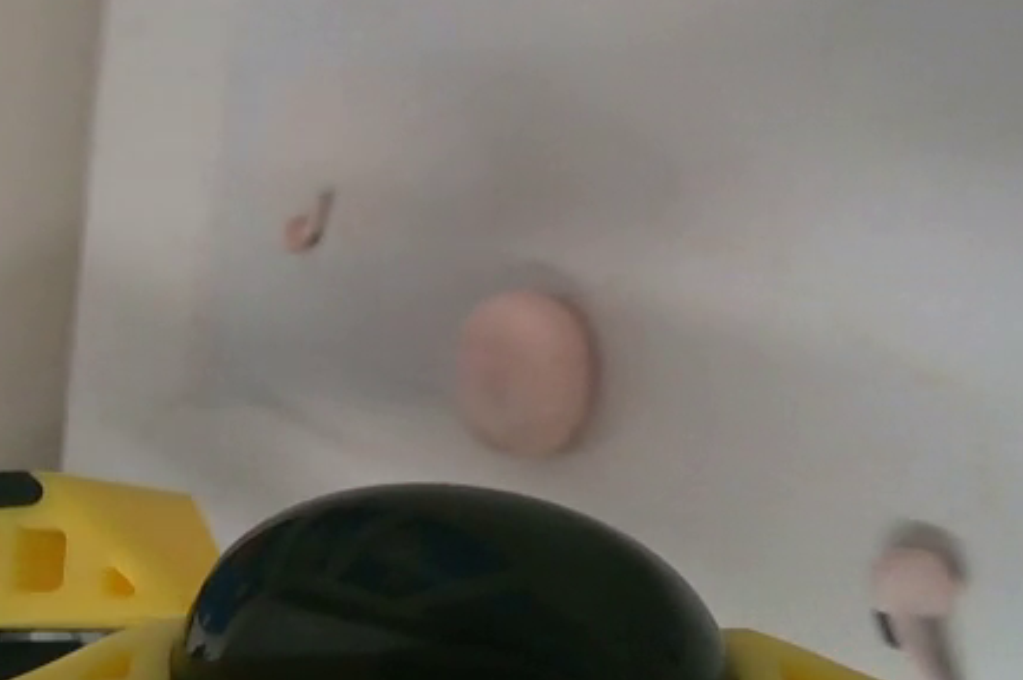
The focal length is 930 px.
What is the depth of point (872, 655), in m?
0.202
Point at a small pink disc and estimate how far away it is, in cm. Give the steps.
Location: (528, 386)
Edge pixels: (523, 454), (532, 291)
Span in the image = √((532 - 523)² + (454 - 291)²) = 163 px
Real span ≈ 4.7 cm
Depth = focal length × real span / span in the image = 930 × 4.7 / 163 = 26.8 cm
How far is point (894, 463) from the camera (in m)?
0.199
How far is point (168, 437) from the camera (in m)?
0.510
